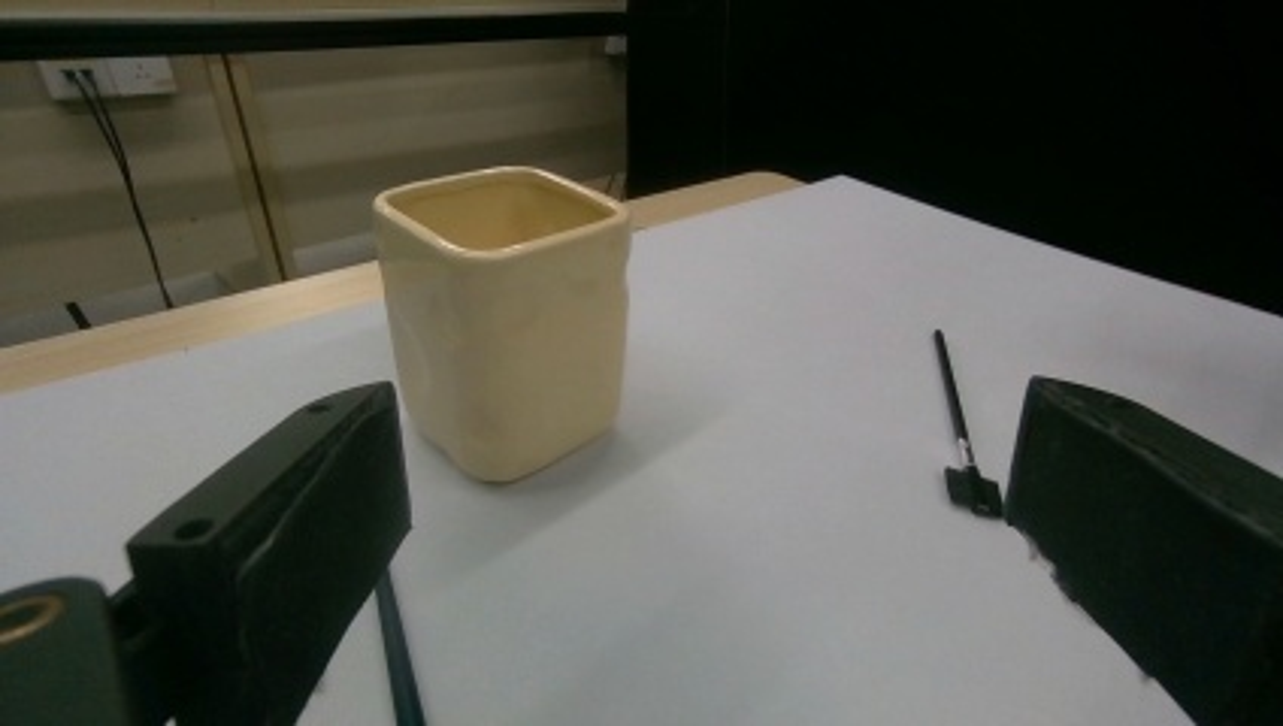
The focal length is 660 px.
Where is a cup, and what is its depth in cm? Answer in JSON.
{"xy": [506, 319], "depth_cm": 23.3}
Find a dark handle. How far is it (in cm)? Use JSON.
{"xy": [397, 667], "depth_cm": 21.1}
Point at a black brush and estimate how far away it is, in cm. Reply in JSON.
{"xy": [954, 409], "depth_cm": 34.6}
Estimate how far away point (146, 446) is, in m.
0.290
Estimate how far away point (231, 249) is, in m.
1.313
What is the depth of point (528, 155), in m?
1.728
